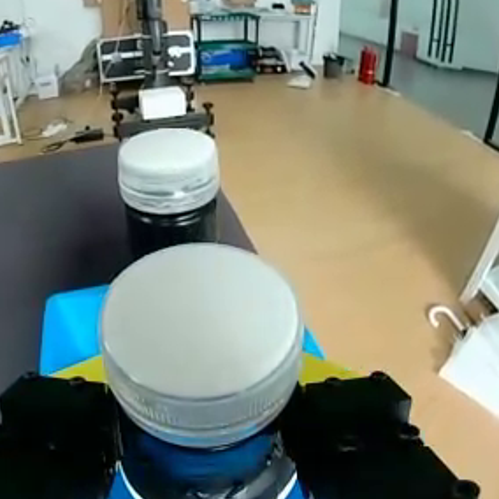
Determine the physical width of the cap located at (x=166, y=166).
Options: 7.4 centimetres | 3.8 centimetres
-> 3.8 centimetres
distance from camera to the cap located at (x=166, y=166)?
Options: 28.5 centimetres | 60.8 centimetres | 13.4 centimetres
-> 13.4 centimetres
